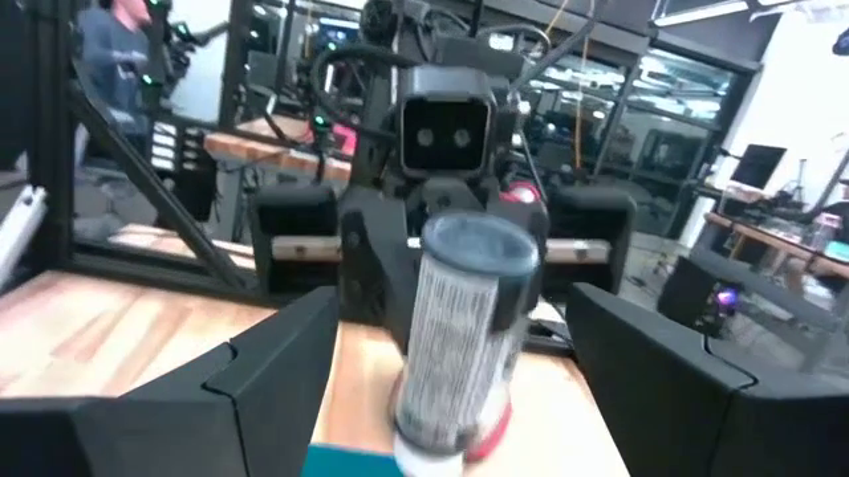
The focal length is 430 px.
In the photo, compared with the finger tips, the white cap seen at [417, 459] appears lower.
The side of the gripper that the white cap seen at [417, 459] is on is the left.
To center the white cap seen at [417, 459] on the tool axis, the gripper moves 0.5 in to the left and 2.4 in down.
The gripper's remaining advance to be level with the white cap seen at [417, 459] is 0.4 in.
